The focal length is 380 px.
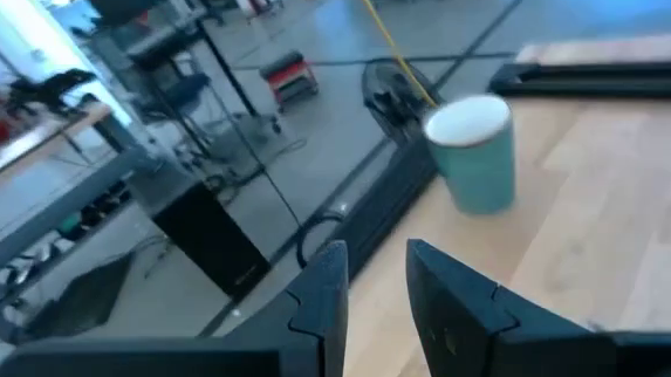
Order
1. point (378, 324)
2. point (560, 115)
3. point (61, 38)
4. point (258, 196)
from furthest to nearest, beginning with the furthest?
point (61, 38) > point (258, 196) > point (560, 115) > point (378, 324)

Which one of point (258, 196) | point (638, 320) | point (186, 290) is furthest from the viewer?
point (258, 196)

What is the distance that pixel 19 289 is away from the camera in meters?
2.324

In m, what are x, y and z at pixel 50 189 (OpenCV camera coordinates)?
(-1.840, 0.004, 2.439)

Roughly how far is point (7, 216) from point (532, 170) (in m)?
2.931

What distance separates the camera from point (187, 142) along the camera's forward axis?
3.131 metres

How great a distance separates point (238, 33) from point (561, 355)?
624.3 cm

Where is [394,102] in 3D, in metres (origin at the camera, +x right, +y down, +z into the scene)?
(0.268, -0.394, 1.733)

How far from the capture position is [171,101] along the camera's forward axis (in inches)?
107.36

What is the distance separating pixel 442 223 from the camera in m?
0.469

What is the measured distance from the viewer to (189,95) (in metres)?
2.846

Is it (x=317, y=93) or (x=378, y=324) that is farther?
(x=317, y=93)

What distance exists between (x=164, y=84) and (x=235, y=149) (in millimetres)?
718

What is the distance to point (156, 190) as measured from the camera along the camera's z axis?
5.376ft

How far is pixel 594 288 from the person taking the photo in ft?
1.110

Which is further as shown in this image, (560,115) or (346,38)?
(346,38)

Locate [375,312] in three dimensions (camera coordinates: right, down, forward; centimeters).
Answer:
(4.3, 13.4, 41.1)

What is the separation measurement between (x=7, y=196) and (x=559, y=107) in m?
2.947

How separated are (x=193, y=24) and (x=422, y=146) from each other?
7.825 feet

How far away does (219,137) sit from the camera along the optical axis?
300.3cm

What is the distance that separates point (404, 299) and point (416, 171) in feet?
0.646

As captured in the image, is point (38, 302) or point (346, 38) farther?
point (346, 38)

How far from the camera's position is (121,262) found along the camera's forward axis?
2397 millimetres
